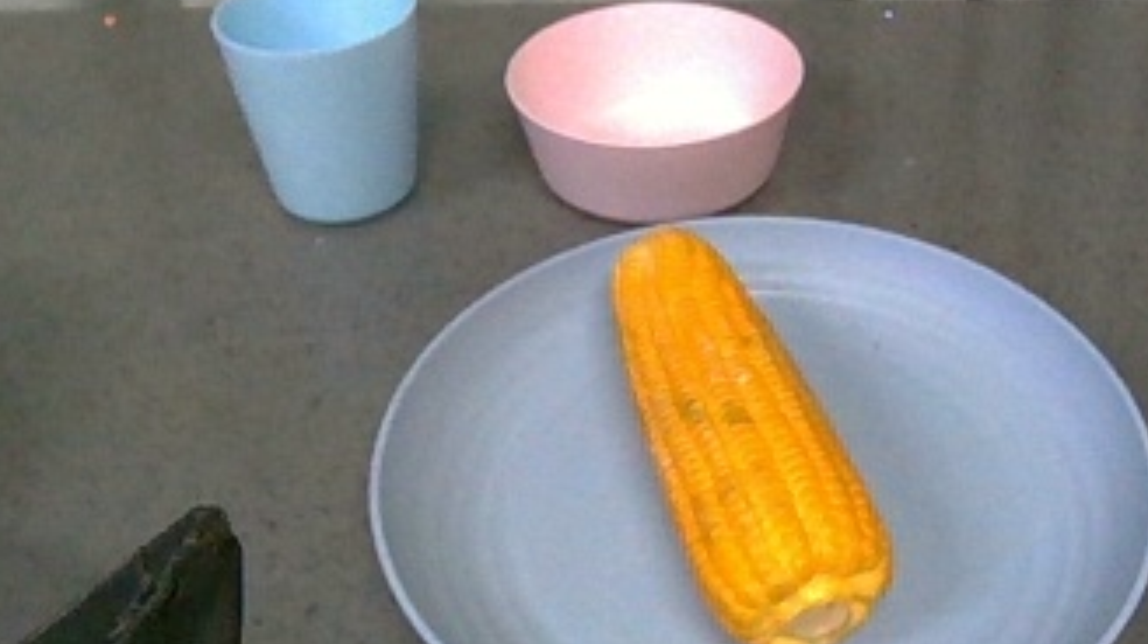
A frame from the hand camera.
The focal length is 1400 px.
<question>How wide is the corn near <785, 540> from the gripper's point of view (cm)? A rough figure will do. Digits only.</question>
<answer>5</answer>
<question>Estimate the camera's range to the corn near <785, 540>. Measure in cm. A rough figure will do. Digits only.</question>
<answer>35</answer>
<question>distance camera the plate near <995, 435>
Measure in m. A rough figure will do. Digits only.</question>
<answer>0.43</answer>
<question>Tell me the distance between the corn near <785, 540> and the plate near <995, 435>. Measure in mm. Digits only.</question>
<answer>111</answer>
